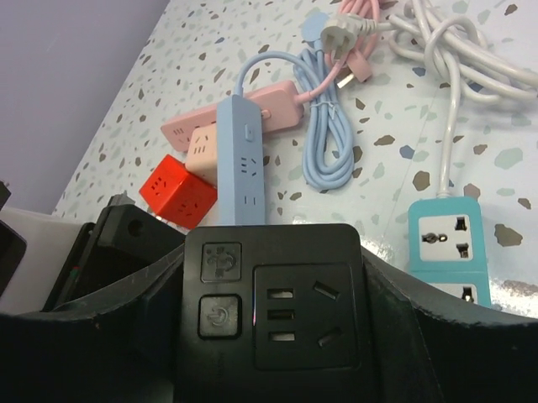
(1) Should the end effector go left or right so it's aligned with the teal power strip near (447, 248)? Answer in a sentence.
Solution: In the photo, the teal power strip near (447, 248) is found to the right of the gripper.
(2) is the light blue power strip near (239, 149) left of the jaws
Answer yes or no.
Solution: yes
